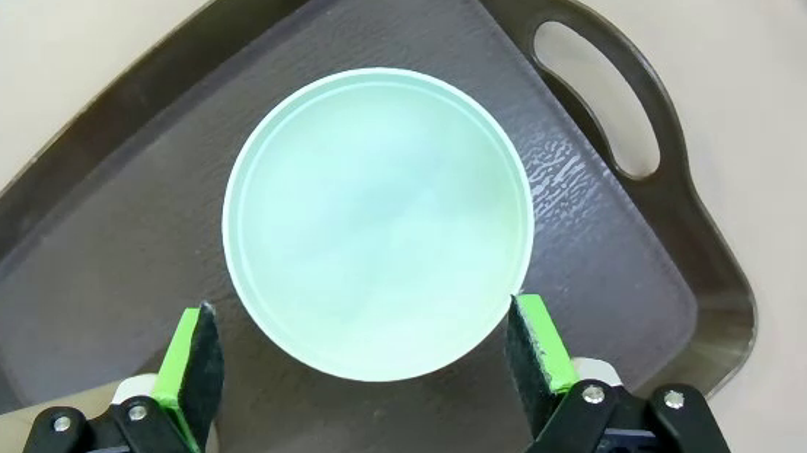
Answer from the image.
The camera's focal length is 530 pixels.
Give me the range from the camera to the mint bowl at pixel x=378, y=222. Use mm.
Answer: ~193 millimeters
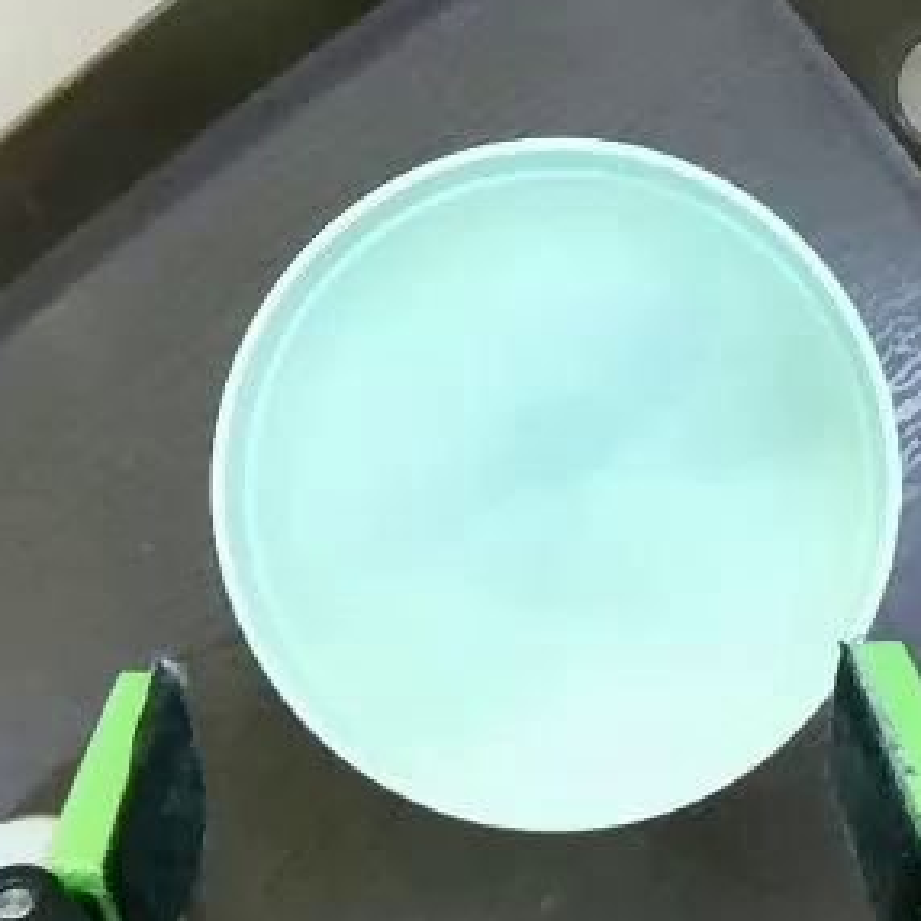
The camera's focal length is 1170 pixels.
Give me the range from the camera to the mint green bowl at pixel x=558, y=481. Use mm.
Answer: ~196 millimeters
